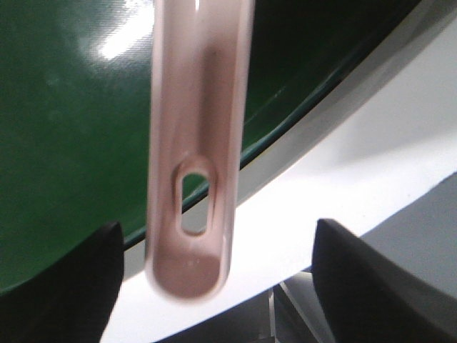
Question: Are the gripper fingertips closer than 0.08 m to the handle?
1. Yes
2. No
Answer: 1. Yes

